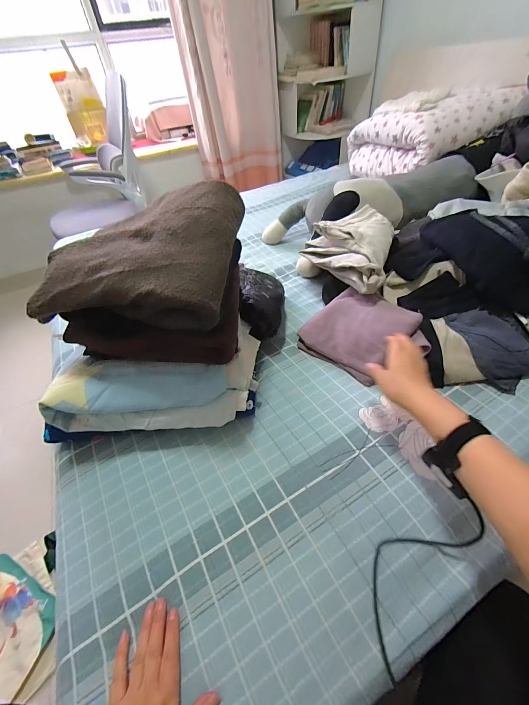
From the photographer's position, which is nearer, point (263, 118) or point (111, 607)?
point (111, 607)

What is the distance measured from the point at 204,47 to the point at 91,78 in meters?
0.868

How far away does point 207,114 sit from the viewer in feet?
5.620

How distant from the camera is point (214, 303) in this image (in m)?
0.405

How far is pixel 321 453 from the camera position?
1.651 feet

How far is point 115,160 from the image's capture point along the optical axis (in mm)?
1408

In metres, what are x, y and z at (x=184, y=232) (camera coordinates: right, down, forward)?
(-0.114, -0.172, 0.422)

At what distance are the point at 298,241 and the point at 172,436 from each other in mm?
817

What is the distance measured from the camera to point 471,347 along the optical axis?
573 millimetres

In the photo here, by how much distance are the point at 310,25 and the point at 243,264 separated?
6.102ft

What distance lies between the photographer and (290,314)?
2.580 ft

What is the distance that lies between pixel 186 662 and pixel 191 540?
12.3 centimetres

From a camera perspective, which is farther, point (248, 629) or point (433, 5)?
point (433, 5)

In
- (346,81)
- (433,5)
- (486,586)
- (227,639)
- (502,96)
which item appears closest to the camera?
(227,639)

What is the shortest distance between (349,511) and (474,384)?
1.188 feet

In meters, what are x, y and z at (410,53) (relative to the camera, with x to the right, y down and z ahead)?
(0.810, -1.663, 1.630)

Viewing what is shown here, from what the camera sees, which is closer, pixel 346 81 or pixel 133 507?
pixel 133 507

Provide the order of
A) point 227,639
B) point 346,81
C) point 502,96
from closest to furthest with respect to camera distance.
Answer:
point 227,639 → point 502,96 → point 346,81

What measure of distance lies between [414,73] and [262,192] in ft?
3.798

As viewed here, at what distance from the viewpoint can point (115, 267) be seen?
40.5cm

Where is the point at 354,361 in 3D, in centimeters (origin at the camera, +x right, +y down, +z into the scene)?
(19.0, 1.8, 61.9)

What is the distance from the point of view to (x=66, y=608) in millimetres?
395

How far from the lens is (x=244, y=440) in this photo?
53.3cm
